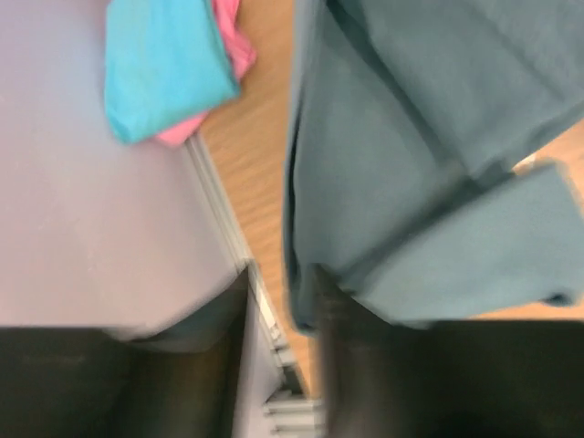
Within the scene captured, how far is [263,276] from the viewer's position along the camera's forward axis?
503mm

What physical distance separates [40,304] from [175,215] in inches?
8.25

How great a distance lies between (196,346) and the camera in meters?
0.060

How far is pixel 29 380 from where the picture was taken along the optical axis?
3.0 cm

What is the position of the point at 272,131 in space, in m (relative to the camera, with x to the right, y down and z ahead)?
(-0.025, -0.110, 0.441)

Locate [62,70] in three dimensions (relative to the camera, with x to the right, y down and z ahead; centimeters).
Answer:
(-28.6, -18.7, 44.0)

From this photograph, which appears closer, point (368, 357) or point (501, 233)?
point (368, 357)

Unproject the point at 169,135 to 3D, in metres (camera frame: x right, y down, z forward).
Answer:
(-0.173, -0.120, 0.499)

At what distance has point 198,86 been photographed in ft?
1.329

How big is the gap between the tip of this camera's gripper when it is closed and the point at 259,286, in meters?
0.371

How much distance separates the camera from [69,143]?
420mm

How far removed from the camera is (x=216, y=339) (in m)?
0.068

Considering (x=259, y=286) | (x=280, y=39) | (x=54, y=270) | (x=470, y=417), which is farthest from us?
(x=259, y=286)

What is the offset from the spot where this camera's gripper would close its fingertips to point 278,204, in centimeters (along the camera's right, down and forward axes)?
(-1.5, -3.9, 31.2)

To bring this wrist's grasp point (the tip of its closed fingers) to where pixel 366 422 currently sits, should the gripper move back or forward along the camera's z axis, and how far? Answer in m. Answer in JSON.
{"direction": "back", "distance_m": 0.088}

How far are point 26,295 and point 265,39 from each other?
36.8 centimetres

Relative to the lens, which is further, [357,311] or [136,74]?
[136,74]

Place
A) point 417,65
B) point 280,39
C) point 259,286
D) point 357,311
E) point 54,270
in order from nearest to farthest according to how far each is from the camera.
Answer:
point 357,311
point 417,65
point 54,270
point 280,39
point 259,286

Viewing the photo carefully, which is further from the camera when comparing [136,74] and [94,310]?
[136,74]

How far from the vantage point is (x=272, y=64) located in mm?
419

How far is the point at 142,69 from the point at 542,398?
18.94 inches

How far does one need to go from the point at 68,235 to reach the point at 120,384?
0.421 metres

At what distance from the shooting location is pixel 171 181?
0.532 m

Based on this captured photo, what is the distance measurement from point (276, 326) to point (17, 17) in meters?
0.504

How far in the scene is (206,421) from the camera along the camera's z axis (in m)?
0.066

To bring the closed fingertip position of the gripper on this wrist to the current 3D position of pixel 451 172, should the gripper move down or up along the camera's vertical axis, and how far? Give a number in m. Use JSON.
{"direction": "up", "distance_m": 0.052}

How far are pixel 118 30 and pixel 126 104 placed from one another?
0.095 meters
